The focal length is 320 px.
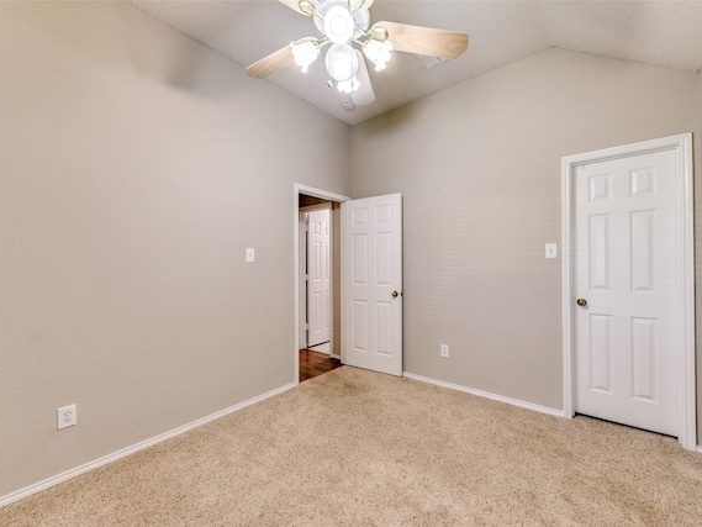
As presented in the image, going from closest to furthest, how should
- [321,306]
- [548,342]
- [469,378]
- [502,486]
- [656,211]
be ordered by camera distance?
[502,486]
[656,211]
[548,342]
[469,378]
[321,306]

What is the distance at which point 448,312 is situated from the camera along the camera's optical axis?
2.96 m

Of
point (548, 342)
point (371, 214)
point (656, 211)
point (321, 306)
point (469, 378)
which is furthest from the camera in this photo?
point (321, 306)

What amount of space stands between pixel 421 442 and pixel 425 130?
271 cm

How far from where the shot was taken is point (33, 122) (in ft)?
5.77

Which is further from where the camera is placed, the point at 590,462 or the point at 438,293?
the point at 438,293

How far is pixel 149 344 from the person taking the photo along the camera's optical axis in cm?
218

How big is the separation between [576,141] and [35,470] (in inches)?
154

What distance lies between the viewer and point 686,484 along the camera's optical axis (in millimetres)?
1578

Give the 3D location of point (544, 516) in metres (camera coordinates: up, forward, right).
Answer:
(-1.18, 1.43, 0.91)

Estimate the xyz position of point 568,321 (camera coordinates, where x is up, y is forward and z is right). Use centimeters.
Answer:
(-44, 230, 164)

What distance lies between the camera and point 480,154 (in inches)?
108

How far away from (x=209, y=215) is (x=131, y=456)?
5.40 ft

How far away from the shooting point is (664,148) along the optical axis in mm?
1980

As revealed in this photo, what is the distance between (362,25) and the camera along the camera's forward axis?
150cm

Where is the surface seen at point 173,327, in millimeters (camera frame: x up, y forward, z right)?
(-448, 2294, -1231)

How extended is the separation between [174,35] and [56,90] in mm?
902

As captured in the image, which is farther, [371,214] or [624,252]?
[371,214]

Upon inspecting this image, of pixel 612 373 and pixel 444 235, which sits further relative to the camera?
pixel 444 235

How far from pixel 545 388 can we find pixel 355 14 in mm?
2764

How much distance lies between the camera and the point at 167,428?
225 cm

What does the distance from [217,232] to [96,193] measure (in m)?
0.76

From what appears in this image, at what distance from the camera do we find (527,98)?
8.19ft
